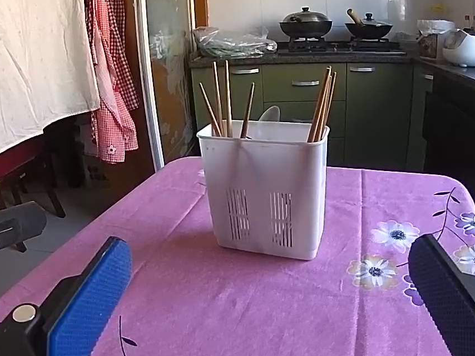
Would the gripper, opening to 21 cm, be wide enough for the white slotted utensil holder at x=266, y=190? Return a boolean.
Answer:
True
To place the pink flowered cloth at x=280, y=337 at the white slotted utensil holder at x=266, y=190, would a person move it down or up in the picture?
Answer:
up
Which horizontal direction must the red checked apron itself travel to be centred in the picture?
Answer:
right
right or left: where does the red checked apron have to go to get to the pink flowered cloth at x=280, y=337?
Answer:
right
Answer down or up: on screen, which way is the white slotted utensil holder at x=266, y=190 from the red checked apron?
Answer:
down
